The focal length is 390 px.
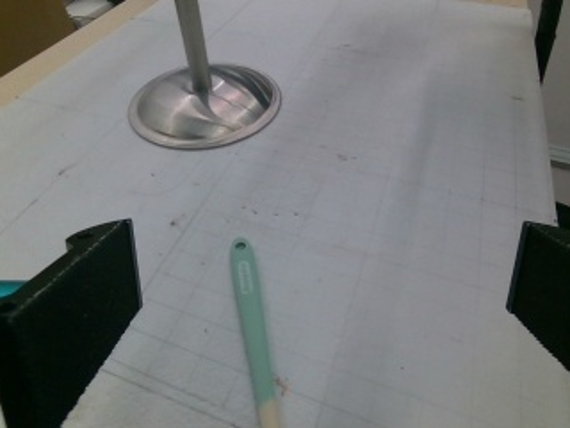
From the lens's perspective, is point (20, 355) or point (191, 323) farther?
point (191, 323)

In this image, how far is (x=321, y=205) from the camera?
288 mm

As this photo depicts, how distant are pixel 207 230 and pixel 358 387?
0.143m

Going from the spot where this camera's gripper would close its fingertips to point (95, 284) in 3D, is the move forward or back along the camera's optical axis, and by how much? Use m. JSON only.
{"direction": "back", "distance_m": 0.036}

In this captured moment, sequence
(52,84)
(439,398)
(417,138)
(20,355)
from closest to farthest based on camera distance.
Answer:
1. (20,355)
2. (439,398)
3. (417,138)
4. (52,84)

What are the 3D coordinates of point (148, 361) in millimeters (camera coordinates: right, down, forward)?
(-76, 82, 215)

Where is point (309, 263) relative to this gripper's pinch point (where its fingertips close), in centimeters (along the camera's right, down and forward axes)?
(0.6, 2.5, 14.1)

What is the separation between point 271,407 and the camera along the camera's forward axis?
195 mm

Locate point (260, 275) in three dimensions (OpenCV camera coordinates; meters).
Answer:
(-0.015, 0.040, 0.250)

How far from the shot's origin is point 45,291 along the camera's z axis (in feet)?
0.210

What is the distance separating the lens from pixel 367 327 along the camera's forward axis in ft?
0.738

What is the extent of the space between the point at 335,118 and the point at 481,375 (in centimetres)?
24.0

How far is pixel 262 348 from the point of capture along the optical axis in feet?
0.702

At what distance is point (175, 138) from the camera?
1.116ft

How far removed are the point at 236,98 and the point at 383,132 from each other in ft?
0.471

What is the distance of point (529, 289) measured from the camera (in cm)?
8.9

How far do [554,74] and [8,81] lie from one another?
49.77 inches

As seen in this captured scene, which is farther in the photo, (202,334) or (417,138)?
(417,138)

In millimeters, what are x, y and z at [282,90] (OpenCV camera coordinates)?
(-3, -126, 393)

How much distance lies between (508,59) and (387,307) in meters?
0.351

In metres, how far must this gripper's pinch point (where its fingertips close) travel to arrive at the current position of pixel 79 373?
0.068

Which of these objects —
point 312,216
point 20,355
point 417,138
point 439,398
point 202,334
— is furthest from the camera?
point 417,138

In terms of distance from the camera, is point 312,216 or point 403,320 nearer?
point 403,320

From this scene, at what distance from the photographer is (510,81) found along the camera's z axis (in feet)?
1.299

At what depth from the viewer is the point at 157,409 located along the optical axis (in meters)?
0.198

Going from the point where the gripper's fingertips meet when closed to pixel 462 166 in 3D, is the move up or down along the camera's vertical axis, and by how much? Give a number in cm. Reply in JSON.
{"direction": "up", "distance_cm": 4.6}

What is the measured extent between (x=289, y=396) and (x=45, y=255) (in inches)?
7.48
